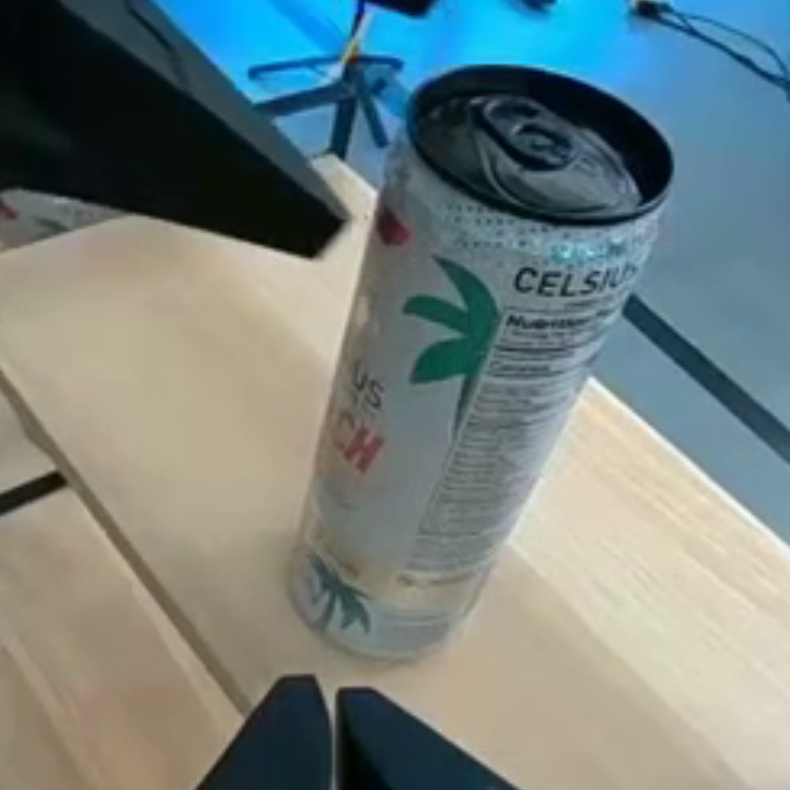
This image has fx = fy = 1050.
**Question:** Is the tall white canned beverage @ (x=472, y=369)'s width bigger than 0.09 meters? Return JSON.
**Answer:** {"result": false}

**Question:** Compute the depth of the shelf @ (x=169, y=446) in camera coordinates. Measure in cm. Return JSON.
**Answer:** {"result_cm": 35.5}

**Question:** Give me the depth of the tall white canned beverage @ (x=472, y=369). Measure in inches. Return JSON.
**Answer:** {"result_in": 8.8}

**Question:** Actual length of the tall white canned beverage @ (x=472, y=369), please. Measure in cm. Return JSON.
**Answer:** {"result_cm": 16.1}

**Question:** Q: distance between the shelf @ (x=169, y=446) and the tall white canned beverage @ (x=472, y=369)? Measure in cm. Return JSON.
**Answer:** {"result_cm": 15.2}

